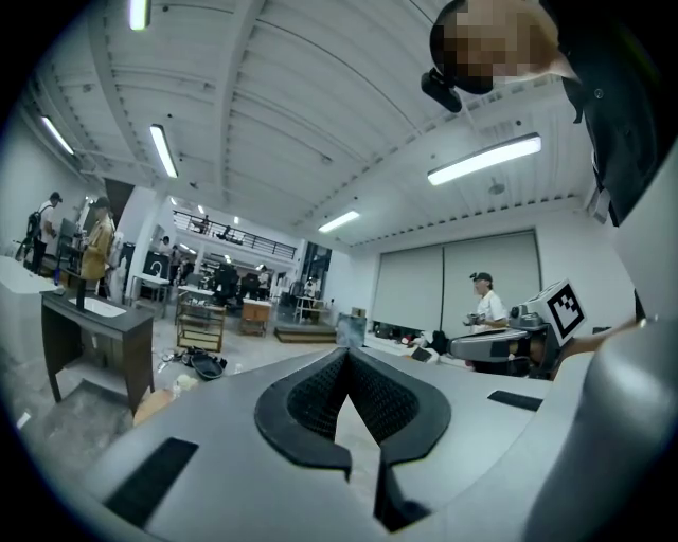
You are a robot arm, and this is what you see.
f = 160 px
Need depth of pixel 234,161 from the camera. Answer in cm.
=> Approximately 193.1 cm.
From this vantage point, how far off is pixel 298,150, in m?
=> Approximately 1.757 m.
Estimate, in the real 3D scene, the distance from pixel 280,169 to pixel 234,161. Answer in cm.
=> Approximately 76.1 cm.
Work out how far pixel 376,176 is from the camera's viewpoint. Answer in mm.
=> Approximately 1858 mm.
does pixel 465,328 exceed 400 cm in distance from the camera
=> No.
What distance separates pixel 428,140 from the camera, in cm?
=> Approximately 127.3 cm.
